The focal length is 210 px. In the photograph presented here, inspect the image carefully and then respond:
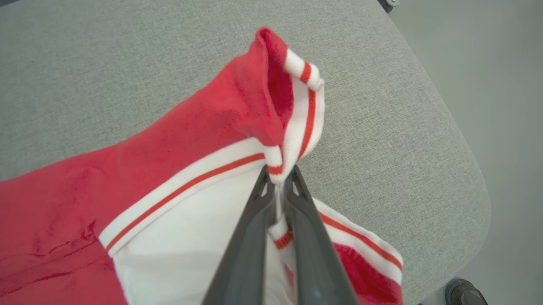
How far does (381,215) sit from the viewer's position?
19.0cm

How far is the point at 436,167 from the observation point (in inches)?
8.22

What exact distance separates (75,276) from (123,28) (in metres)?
0.232

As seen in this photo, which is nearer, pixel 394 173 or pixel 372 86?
pixel 394 173

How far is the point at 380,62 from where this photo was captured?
0.234 meters

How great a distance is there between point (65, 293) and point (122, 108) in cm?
15.1

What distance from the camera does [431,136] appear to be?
0.712 ft

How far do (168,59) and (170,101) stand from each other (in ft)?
0.155

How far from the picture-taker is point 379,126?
211 millimetres

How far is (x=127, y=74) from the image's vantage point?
0.197 meters

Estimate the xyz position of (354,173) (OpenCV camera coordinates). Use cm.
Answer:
(7.9, 2.0, 19.6)

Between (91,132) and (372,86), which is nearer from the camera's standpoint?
(91,132)

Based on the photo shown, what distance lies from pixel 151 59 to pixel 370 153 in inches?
9.19

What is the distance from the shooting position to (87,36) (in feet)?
0.679

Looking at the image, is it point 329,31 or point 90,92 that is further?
point 329,31

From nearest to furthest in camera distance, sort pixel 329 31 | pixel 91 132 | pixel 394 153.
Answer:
pixel 91 132 < pixel 394 153 < pixel 329 31

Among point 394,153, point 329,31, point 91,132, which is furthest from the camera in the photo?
point 329,31

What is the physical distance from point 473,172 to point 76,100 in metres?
0.399

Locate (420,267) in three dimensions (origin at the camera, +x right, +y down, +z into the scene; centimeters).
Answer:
(13.5, 10.4, 18.5)

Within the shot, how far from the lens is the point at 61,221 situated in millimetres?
151

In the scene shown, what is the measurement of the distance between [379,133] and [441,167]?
0.074 metres

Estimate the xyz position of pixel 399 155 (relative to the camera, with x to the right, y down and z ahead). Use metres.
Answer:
(0.127, 0.004, 0.206)

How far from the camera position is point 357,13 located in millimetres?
252
